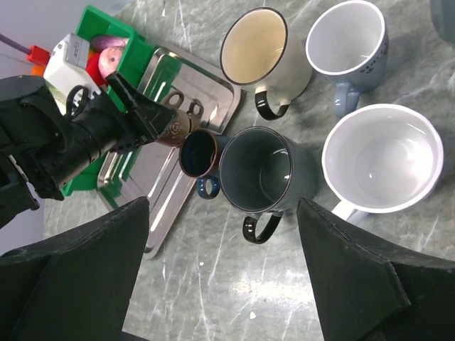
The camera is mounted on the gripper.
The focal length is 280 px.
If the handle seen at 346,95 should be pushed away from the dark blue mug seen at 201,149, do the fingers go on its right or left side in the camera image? left
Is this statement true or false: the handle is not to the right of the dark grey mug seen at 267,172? false
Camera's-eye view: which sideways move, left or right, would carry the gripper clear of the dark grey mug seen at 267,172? left
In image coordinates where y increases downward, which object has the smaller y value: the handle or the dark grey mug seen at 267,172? the handle
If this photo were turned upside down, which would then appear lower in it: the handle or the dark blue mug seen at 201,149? the handle
